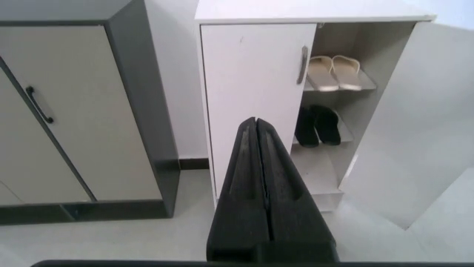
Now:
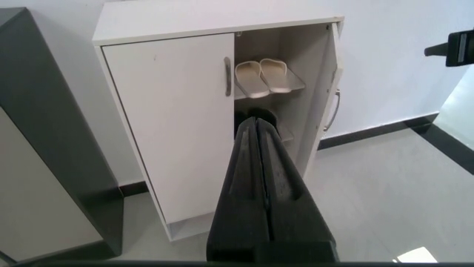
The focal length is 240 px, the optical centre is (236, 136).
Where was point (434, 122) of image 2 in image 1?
out of view
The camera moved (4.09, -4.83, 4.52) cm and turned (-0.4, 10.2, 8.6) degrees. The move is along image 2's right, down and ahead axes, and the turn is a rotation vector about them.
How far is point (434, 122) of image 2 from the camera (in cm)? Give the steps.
Match in image 1: out of view, so can't triangulate
Estimated depth ≈ 123.3 cm
